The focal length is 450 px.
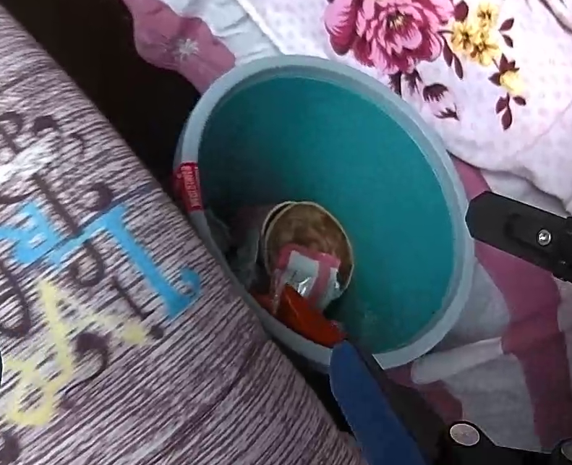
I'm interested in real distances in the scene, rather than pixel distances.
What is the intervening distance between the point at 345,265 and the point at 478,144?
0.194m

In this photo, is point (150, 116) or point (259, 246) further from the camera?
point (150, 116)

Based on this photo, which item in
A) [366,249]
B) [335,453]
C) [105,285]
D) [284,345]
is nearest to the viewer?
[105,285]

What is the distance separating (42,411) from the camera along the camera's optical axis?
5.16 inches

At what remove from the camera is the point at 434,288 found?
344 mm

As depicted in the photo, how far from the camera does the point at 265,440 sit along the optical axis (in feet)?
0.536

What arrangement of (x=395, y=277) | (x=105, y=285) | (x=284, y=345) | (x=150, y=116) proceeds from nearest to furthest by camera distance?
1. (x=105, y=285)
2. (x=284, y=345)
3. (x=395, y=277)
4. (x=150, y=116)

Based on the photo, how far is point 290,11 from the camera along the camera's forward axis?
394mm

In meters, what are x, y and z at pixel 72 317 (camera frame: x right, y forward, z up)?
(-0.077, 0.148, -0.032)

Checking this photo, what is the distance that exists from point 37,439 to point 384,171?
0.355m

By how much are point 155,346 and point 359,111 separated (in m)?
0.287

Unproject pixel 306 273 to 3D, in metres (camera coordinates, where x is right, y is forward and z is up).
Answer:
(0.020, 0.416, -0.038)

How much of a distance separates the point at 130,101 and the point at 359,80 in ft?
1.882

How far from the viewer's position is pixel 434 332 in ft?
0.953

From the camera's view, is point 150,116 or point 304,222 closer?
point 304,222

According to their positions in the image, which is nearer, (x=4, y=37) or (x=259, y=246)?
(x=4, y=37)

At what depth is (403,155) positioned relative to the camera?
38.3cm

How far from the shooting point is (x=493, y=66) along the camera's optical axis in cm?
30.6

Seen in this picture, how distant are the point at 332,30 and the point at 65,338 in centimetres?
34.6

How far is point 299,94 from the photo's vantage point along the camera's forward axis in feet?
1.169

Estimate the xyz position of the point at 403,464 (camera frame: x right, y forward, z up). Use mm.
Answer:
(26, 78, -45)

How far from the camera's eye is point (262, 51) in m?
0.460

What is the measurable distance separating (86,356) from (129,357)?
16mm
